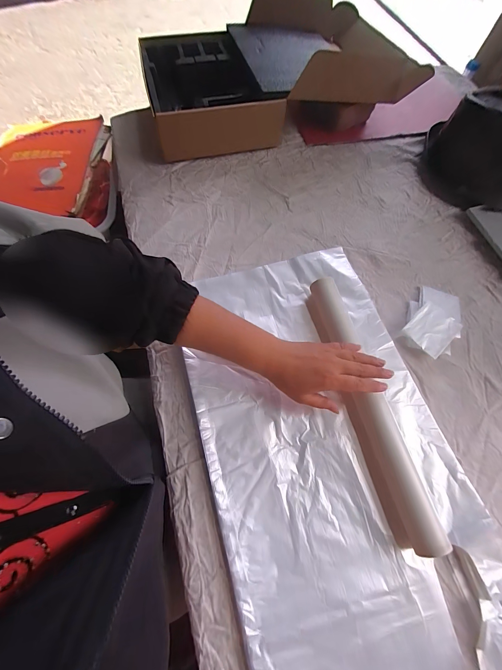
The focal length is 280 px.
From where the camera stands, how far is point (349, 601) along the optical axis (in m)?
0.308

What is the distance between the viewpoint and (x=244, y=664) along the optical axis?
0.292 meters

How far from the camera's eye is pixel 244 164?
60.2 cm

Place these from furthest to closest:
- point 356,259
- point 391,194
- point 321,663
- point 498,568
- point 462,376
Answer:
1. point 391,194
2. point 356,259
3. point 462,376
4. point 498,568
5. point 321,663

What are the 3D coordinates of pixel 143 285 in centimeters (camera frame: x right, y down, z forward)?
(-10.4, -4.8, 27.2)

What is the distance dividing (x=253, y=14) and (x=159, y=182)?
0.553m

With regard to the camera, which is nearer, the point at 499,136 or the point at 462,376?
the point at 462,376

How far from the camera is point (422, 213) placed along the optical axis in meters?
0.559

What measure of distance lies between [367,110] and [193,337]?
0.671m

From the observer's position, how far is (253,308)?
0.455 meters

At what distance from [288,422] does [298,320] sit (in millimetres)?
157

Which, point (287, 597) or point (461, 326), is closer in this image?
point (287, 597)

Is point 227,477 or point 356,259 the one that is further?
point 356,259

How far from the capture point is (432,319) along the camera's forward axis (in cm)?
44.6

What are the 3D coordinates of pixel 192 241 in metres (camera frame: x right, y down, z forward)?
(-0.105, -0.167, 0.505)

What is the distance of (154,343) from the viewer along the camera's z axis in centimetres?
43.7

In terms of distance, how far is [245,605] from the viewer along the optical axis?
0.300m

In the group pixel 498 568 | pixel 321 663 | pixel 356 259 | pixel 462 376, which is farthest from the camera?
pixel 356 259

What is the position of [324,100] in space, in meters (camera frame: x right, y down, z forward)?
(0.151, -0.482, 0.580)

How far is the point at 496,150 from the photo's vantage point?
52.5 cm

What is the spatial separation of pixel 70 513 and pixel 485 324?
1.970 feet

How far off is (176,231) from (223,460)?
401 millimetres

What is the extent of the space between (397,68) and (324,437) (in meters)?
0.715
